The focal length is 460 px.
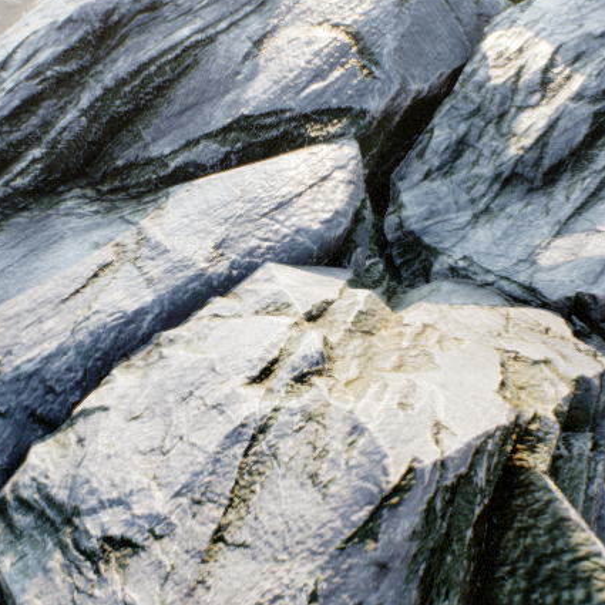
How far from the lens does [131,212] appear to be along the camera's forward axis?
737cm

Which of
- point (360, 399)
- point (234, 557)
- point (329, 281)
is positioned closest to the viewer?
point (234, 557)

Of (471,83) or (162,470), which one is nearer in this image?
(162,470)

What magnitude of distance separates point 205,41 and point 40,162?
4.14 m

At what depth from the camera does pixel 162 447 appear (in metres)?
3.51

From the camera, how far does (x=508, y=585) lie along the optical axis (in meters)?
2.93

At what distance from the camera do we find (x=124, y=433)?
12.5ft

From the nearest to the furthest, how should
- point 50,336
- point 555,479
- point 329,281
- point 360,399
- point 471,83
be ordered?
point 360,399 < point 555,479 < point 329,281 < point 50,336 < point 471,83

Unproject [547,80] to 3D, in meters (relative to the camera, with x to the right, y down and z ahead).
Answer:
(3.60, -3.35, 7.09)

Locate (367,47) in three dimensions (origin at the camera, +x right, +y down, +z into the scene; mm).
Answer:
(1010, -4083, 7139)

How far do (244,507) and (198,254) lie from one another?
342 centimetres

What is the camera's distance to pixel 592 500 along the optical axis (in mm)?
4180

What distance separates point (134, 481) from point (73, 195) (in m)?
6.65

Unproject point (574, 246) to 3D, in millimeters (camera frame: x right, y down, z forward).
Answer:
(3234, -712, 5974)

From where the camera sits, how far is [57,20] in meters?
9.31

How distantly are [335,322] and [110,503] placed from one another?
7.69 feet

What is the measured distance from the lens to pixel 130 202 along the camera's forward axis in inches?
306

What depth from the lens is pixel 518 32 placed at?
8.03m

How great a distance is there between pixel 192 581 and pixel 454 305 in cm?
386

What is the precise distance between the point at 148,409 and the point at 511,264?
488 cm

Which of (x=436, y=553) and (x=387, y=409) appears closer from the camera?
(x=436, y=553)

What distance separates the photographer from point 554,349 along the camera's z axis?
4804 mm

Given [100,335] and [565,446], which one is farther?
[100,335]
